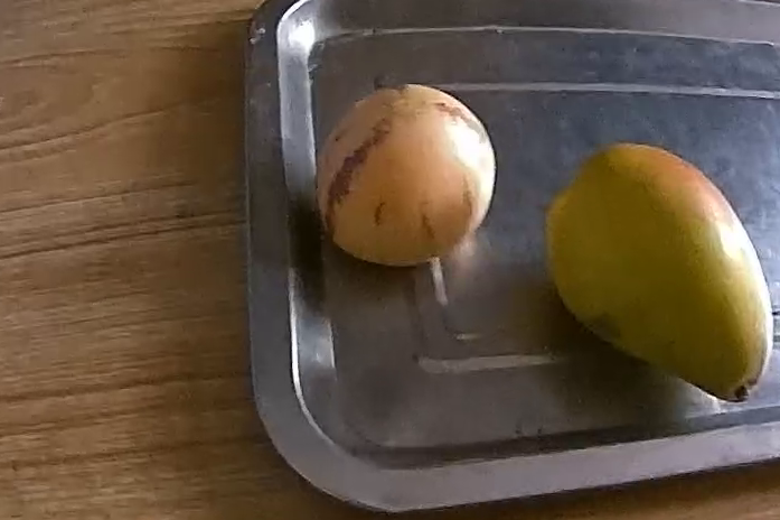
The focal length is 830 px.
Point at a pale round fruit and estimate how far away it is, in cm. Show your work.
Position in the image: (406, 167)
Edges: (405, 85), (405, 265)
Size in the image = 265 − 85 = 180 px
Actual size ≈ 4.9 cm
Distance from the camera = focal length × actual size / size in the image = 830 × 4.9 / 180 = 22.6 cm
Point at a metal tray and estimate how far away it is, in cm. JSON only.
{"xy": [431, 384], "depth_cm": 22.4}
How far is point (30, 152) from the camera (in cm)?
25.0
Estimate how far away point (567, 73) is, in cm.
29.1
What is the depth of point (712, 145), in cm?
28.1
